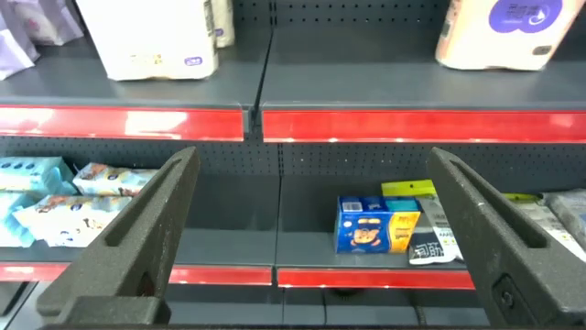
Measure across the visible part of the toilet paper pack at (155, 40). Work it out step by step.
Real size ≈ 17.1 cm
Endpoints: (93, 40), (214, 40)
Size in the image = 214 − 93 = 121 px
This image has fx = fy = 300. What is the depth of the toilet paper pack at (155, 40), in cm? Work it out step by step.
Depth = focal length × real size ÷ size in the image = 300 × 17.1 ÷ 121 = 42.4 cm
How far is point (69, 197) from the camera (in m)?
0.80
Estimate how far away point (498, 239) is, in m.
0.08
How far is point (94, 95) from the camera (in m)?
0.41
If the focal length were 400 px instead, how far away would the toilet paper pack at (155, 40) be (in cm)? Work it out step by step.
Depth = focal length × real size ÷ size in the image = 400 × 17.1 ÷ 121 = 56.5 cm
